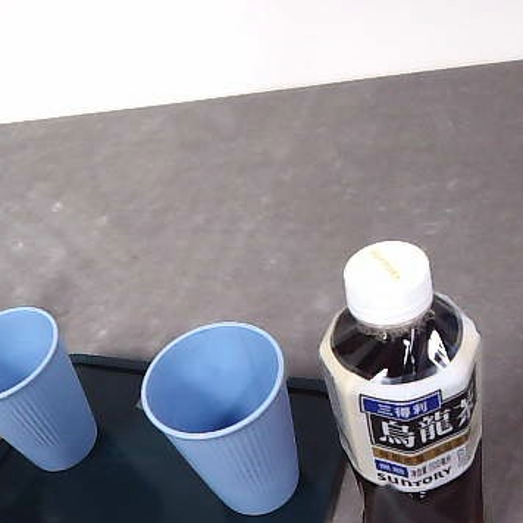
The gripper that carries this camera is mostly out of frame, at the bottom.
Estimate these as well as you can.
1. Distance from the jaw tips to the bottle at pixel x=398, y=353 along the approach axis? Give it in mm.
129
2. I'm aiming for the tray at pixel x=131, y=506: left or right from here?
left
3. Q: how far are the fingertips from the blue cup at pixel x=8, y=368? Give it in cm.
37.5
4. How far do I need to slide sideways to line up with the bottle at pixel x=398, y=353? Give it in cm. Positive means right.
8.8
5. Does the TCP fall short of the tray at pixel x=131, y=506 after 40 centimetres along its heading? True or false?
False
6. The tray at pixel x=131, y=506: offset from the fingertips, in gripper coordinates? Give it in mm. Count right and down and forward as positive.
(-23, 191, 279)
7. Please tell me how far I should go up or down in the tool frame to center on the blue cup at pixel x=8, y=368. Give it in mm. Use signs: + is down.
114
